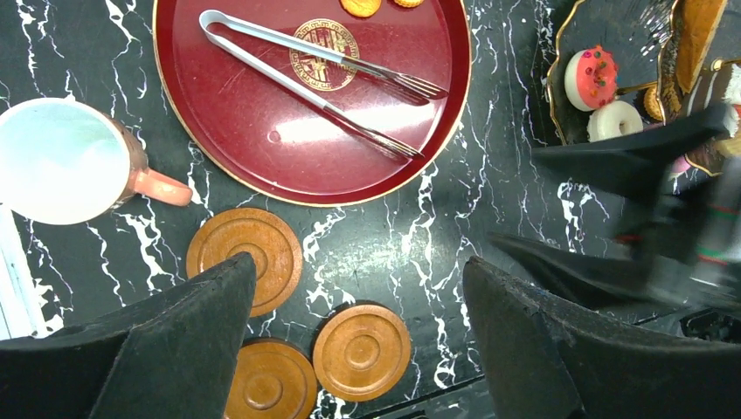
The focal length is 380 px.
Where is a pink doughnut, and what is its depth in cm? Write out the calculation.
Pixel: (591, 76)
Edges: (582, 51), (599, 108)
Size in pixels = √((599 - 582)² + (108 - 51)²) = 59 px
Physical size ≈ 6.7 cm
Depth = focal length · physical size / size in pixels = 380 · 6.7 / 59 = 43.2 cm
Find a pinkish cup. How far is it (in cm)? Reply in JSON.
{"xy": [65, 162], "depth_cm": 30.1}
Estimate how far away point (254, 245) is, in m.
0.372
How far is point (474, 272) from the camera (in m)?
0.133
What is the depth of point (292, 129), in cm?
37.5
